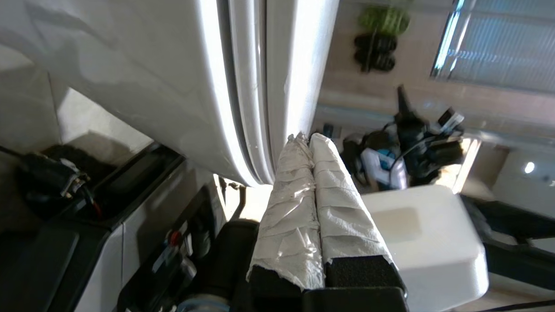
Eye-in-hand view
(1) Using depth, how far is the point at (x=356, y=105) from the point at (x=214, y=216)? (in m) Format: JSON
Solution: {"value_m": 0.916}
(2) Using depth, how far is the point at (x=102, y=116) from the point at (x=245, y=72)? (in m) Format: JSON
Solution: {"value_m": 0.561}
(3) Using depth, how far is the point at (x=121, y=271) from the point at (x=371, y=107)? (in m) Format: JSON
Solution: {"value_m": 1.220}
